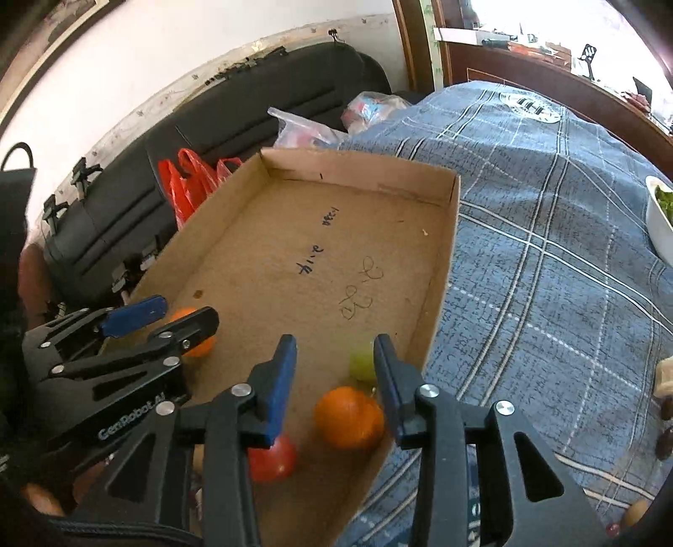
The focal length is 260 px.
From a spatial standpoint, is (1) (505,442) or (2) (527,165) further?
(2) (527,165)

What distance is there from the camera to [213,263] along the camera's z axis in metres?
0.211

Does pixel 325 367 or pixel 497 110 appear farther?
pixel 497 110

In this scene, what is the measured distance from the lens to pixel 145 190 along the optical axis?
761 millimetres

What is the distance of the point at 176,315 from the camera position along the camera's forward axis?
156mm

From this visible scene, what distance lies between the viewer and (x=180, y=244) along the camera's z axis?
0.640ft

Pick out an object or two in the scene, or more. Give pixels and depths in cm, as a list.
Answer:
- red fruit (274,457): 10.0 cm
- green fruit (363,365): 13.4 cm
- cardboard box (358,164): 21.3 cm

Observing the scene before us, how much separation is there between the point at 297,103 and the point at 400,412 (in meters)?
1.055

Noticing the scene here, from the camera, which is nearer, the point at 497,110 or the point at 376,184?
the point at 376,184

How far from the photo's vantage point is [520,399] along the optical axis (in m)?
0.108

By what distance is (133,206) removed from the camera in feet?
2.501

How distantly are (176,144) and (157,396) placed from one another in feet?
3.267

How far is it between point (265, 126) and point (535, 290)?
0.977m

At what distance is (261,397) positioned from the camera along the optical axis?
7.2cm

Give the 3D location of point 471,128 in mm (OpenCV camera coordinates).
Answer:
(186, -202, 271)

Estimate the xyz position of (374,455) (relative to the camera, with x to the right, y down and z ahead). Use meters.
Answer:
(0.020, 0.085, 0.102)

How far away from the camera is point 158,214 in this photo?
0.806m
